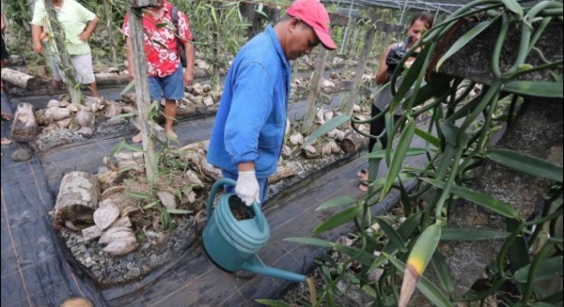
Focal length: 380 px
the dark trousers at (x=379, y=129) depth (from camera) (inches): 123
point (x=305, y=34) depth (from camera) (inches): 75
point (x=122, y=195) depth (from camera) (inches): 98
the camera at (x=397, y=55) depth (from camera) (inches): 111
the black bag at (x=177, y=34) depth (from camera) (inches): 119
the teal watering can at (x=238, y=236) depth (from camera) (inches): 70
